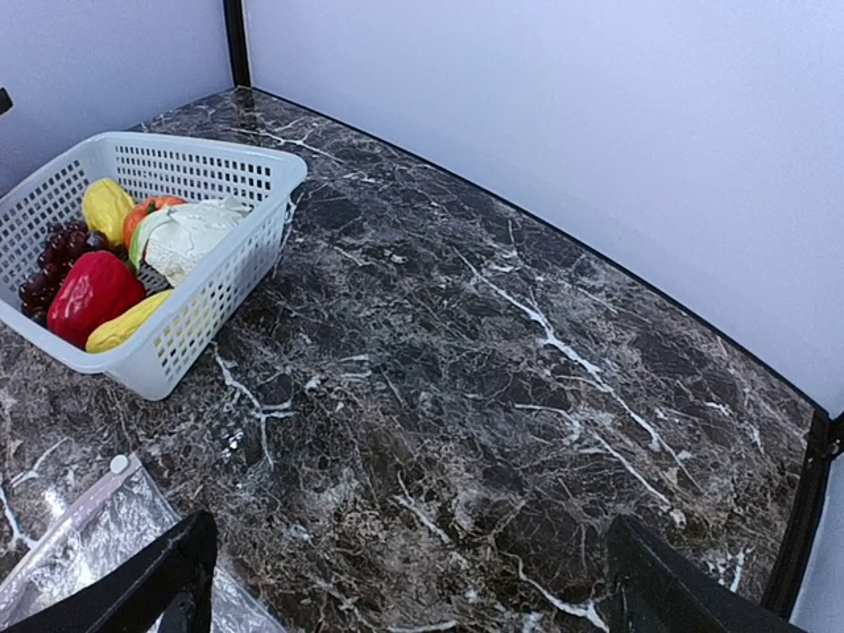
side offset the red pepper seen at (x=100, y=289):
27 centimeters left
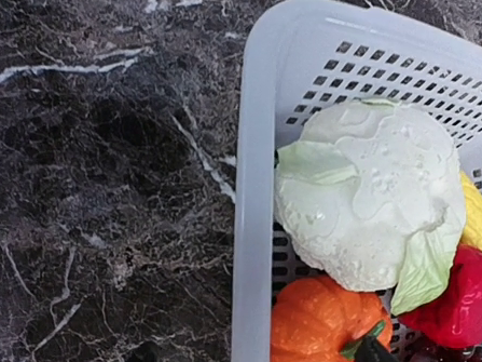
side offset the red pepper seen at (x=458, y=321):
12 centimeters right
